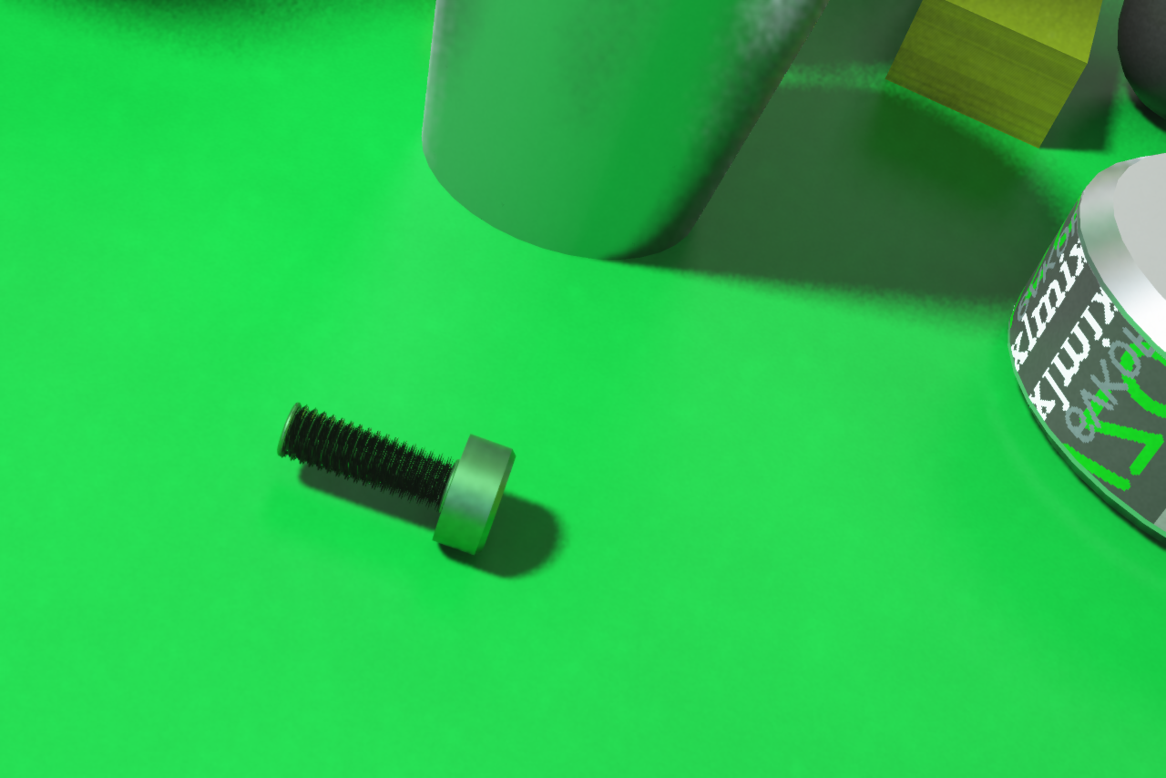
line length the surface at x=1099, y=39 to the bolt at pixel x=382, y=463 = 274 millimetres
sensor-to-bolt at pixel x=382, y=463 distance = 207 millimetres
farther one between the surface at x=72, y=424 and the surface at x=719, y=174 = The surface at x=719, y=174
